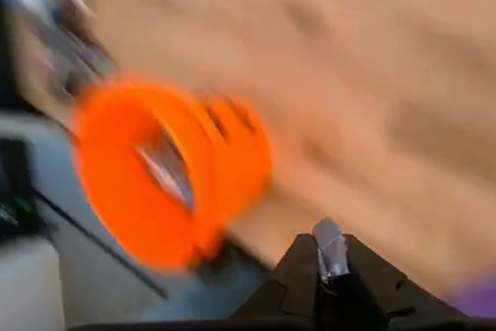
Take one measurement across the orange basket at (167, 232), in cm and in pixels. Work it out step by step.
Actual span ≈ 14.5 cm
Opposite edges: (149, 266), (181, 93)
Span in the image = √((181 - 149)² + (266 - 93)²) = 176 px
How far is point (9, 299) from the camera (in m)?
2.58
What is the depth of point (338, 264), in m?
0.09
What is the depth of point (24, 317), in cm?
272.0
